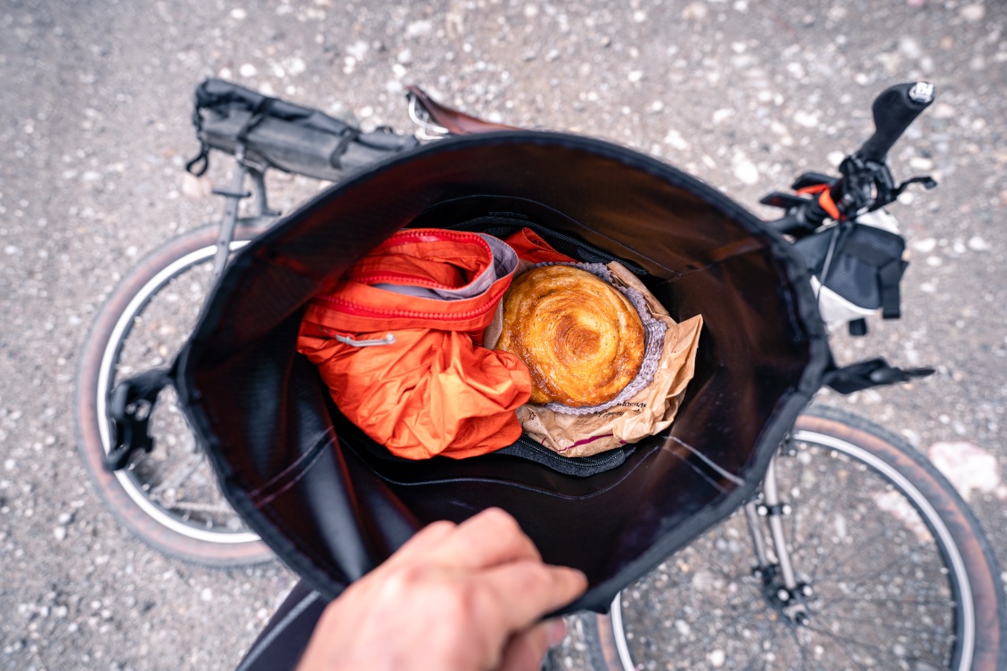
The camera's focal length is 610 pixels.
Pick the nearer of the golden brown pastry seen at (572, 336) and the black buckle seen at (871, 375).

black buckle

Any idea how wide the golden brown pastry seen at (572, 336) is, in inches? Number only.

4.1

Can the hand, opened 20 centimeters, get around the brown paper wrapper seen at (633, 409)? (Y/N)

Y

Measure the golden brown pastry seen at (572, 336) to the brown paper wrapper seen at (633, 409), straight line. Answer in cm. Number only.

6.3

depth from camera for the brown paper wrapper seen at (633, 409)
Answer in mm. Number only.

406

